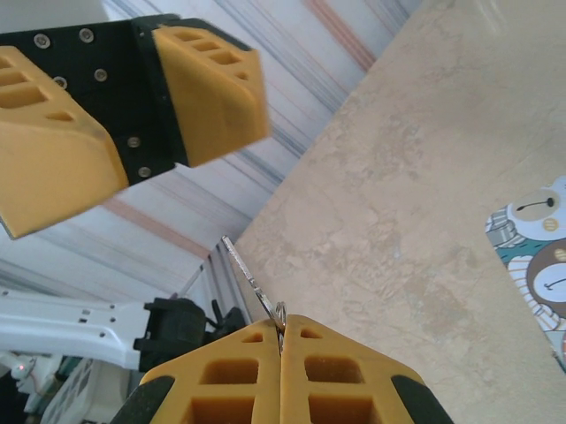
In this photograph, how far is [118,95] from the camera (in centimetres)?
15.1

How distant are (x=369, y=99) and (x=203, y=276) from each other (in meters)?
0.472

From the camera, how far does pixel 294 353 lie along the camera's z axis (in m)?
0.072

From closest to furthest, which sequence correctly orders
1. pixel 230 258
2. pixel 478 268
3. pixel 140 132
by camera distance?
pixel 140 132
pixel 478 268
pixel 230 258

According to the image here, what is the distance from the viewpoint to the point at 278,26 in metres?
0.629

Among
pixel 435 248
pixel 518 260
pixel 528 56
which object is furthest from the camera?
pixel 528 56

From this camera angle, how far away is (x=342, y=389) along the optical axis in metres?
0.061

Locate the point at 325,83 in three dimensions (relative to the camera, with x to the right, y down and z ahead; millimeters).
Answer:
(88, -254, 697)

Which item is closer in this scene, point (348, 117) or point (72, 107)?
point (72, 107)

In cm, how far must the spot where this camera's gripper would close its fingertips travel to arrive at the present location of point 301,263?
41.1

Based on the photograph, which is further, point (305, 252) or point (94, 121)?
point (305, 252)

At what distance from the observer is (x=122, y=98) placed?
0.153m

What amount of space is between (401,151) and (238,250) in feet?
1.165

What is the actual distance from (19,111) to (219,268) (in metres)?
0.628

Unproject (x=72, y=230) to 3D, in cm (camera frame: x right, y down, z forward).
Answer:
(-39.3, 3.8, 65.0)

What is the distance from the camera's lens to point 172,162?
0.175m

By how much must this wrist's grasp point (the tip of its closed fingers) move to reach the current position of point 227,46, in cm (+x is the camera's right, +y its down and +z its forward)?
(-2.1, -9.6, 3.8)

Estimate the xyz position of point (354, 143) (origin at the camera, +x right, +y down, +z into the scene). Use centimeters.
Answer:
(11.7, -10.6, 55.6)

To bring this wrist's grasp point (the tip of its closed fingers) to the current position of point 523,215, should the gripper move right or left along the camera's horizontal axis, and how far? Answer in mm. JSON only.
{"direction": "right", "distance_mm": 158}

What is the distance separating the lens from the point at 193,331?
1.352 ft

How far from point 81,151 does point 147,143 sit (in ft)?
0.285

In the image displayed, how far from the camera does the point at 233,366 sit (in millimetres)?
73

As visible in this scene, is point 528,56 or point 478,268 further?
point 528,56

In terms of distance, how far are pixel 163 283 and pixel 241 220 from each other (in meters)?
0.221

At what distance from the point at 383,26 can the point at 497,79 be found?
0.366 meters

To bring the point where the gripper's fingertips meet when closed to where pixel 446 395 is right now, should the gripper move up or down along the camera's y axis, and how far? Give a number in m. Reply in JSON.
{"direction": "down", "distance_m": 0.113}

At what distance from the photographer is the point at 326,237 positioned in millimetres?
489
